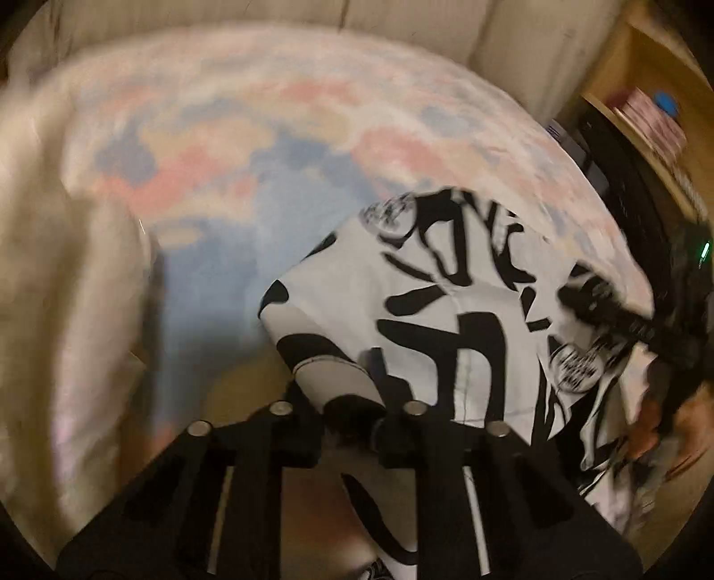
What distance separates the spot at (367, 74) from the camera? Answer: That's 35.8 centimeters.
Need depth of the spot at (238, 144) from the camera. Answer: Maybe 19.2 centimeters.
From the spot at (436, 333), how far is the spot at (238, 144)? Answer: Looks like 20.7 centimeters.
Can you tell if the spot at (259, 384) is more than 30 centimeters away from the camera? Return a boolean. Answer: false
